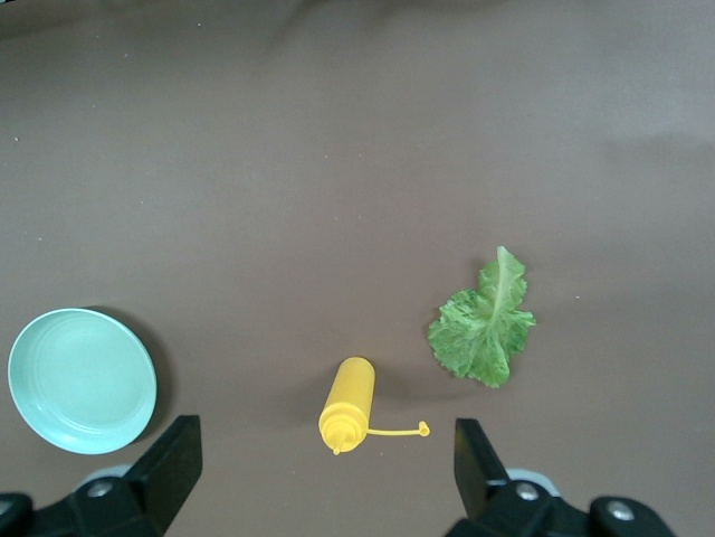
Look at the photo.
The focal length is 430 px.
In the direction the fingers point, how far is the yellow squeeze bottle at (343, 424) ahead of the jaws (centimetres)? About 22.7cm, forward only.
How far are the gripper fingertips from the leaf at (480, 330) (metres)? Estimated at 0.383m.
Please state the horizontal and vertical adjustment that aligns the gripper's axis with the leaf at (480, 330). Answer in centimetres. Go 15.7cm to the right and 5.2cm down.
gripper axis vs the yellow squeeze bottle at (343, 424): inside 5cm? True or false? false
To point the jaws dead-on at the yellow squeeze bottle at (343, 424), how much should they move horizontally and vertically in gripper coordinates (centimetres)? You'd move 0.3cm to the left and 11.1cm down.
